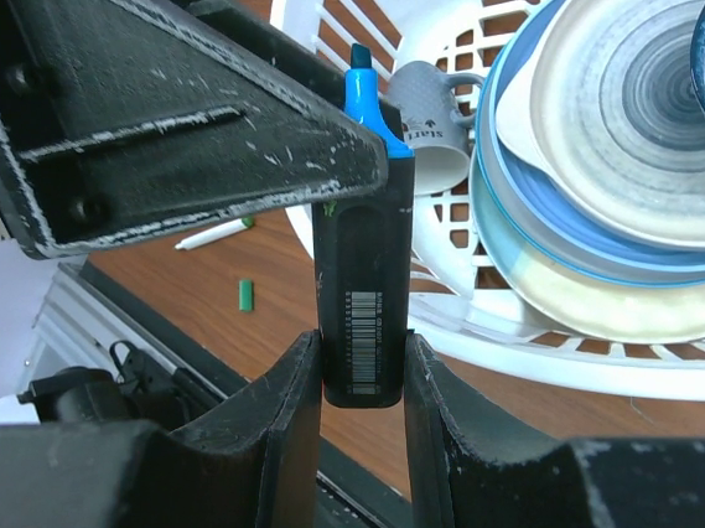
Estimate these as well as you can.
Input: What is the depth value of the surface at (461, 403)? Use centimeters. A rough figure will do. Digits only.
Output: 9
Input: Could you work out the distance between the surface at (125, 331) and the surface at (582, 79)? Use centimeters. A rough figure will do. Digits only.
Output: 53
Input: How far away from the viewer does the surface at (582, 79) sit? Use centimeters. A rough figure will do. Digits only.
Output: 30
Input: Of the surface at (659, 350) and the surface at (125, 331), is the latter farther from the camera?
Output: Yes
Input: Which one is closer to the lens, the surface at (490, 384) or the surface at (518, 373), in this image?
Output: surface at (518, 373)
